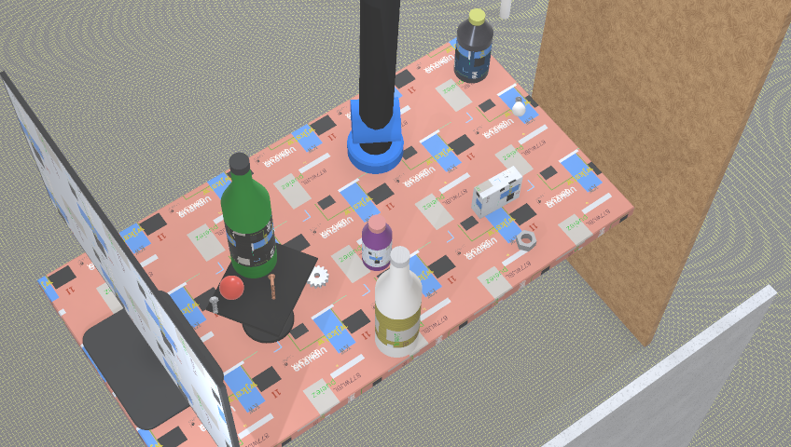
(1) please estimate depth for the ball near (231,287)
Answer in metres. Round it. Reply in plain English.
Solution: Its depth is about 2.2 m.
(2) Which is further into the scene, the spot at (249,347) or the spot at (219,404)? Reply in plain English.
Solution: The spot at (249,347) sits farther back.
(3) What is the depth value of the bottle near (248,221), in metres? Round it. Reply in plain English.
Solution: Maybe 2.0 m.
